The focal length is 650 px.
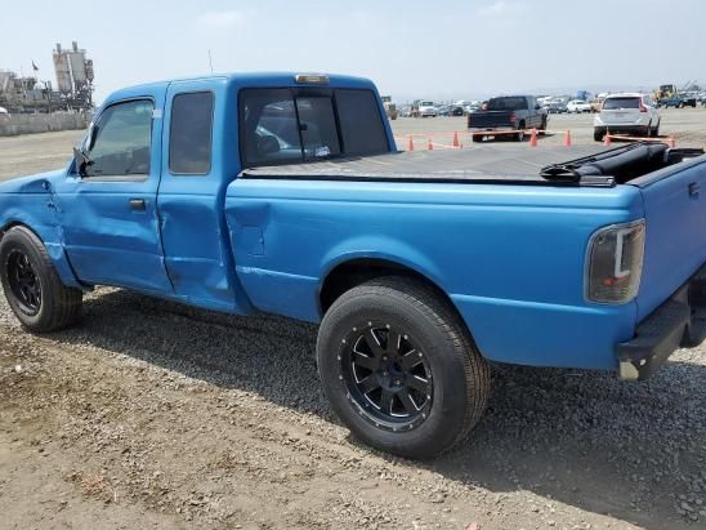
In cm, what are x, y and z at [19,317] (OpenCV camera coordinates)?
(-285, 45, 551)

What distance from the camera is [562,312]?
2.72 metres

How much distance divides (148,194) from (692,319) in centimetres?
327

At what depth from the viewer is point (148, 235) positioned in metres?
4.26

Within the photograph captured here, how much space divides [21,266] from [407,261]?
3890 mm

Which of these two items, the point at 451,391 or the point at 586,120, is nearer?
the point at 451,391

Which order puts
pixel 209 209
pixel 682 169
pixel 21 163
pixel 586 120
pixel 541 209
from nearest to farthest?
pixel 541 209, pixel 682 169, pixel 209 209, pixel 21 163, pixel 586 120

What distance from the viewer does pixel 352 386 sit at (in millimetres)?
3467

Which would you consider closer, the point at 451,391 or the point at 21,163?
the point at 451,391

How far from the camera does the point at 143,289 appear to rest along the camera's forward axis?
14.9ft

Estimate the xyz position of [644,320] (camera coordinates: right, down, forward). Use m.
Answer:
(1.29, 0.24, 2.86)

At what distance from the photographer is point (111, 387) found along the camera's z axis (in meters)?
4.36

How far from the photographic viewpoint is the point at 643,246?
2659 mm

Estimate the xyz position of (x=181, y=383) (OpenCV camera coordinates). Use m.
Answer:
(-1.17, 0.81, 4.38)

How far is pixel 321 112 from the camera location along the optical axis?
463cm

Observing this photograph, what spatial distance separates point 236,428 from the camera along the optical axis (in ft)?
12.3

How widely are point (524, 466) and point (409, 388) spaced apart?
0.70 meters

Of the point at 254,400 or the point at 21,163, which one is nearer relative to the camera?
the point at 254,400

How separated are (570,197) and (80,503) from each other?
2658mm

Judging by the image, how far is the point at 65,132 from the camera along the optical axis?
173 ft

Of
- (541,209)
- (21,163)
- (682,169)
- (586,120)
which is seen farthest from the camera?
(586,120)

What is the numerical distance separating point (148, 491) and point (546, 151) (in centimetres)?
297

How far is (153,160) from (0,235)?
2.40m
